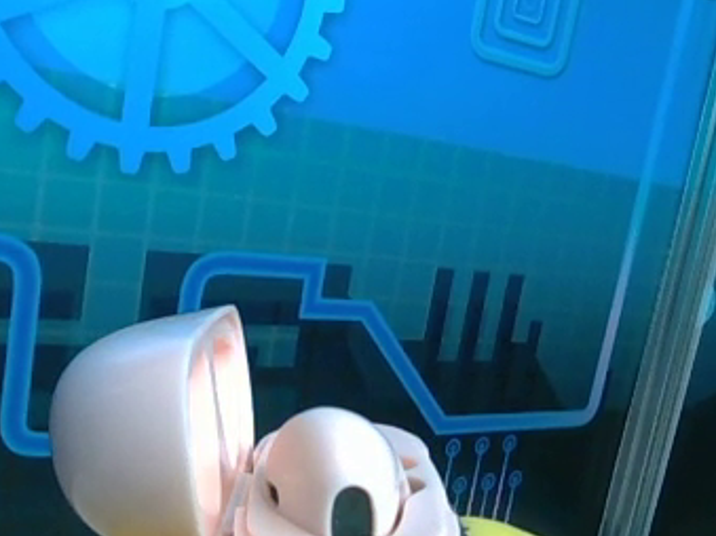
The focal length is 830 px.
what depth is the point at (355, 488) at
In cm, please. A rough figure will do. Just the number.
7
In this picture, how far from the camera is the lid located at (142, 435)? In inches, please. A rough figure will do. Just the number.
3
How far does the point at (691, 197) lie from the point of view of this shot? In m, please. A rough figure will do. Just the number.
0.87
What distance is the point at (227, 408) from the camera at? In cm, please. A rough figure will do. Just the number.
8
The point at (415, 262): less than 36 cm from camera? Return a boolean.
False
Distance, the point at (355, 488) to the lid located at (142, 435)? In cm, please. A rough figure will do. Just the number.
2
